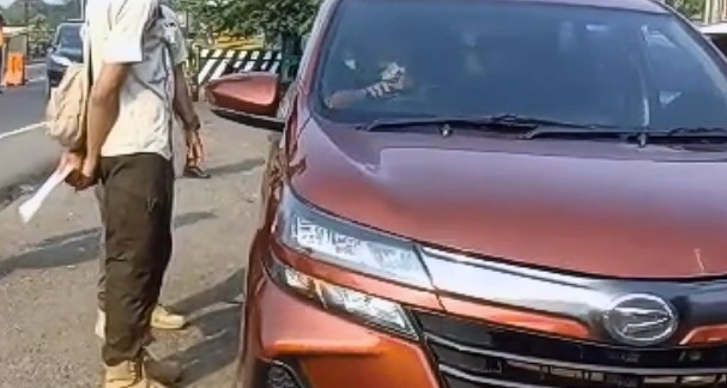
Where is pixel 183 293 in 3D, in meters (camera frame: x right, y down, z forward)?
(-0.91, 0.51, 6.46)

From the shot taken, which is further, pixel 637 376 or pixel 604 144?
pixel 604 144

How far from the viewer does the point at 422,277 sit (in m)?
2.60

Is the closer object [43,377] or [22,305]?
[43,377]

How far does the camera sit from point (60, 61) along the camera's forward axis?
1969 cm

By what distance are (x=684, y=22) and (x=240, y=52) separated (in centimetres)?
1976

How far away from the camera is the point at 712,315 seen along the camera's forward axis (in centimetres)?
257

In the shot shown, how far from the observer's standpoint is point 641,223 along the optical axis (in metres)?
2.73

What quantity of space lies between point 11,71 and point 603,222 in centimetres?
2899

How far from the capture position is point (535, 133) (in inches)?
134

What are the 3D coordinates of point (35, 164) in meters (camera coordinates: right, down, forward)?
(-3.10, -0.28, 12.03)

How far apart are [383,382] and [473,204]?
44 centimetres

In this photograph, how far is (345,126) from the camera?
11.3ft

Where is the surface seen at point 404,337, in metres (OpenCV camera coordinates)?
(0.08, 0.29, 2.60)

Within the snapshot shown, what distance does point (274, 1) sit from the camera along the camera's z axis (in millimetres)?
20812

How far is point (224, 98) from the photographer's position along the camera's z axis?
13.1 ft

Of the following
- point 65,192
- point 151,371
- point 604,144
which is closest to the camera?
point 604,144

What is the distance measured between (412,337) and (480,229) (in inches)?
10.6

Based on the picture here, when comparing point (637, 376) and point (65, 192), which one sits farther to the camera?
point (65, 192)

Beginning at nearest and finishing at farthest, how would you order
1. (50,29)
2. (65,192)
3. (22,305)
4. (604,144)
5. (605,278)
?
(605,278)
(604,144)
(22,305)
(65,192)
(50,29)

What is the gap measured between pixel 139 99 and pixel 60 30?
67.1ft

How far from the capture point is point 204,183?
35.3ft

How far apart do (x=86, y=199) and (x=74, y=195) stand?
194mm
